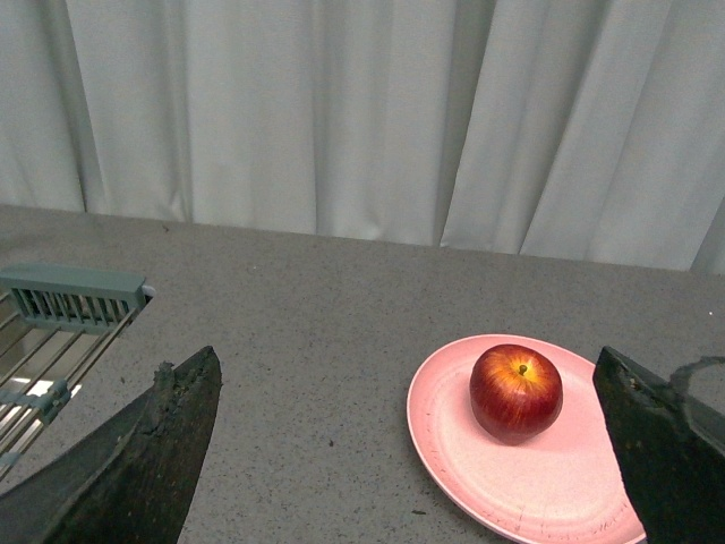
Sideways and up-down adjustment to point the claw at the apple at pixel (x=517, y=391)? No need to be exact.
119 mm right, then 201 mm down
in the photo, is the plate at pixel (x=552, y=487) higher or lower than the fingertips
lower
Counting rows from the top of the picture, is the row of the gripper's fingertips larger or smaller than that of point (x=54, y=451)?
smaller
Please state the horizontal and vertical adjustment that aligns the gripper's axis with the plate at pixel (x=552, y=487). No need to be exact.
150 mm right, then 274 mm down
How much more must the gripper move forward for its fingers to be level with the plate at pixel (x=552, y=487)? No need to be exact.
160 mm
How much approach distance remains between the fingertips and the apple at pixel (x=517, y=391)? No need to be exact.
198 mm
